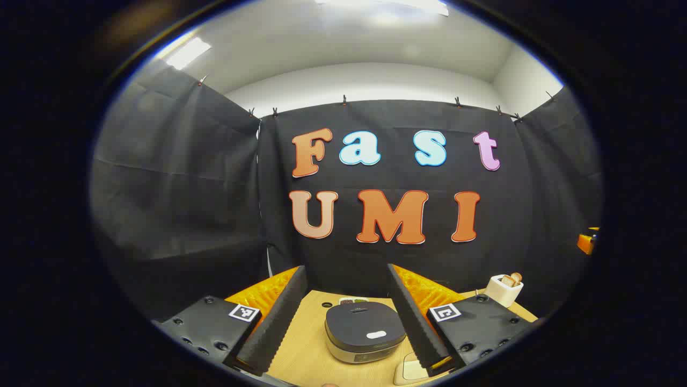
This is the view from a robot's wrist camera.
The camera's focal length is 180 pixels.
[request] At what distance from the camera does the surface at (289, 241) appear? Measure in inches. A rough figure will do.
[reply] 42 in
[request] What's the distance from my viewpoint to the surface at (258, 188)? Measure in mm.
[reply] 1087 mm
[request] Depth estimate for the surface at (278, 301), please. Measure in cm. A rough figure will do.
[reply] 9 cm
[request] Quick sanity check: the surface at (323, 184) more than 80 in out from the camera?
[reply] nope
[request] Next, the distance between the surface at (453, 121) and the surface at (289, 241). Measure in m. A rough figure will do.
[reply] 1.35 m
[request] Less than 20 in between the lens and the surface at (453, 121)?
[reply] nope
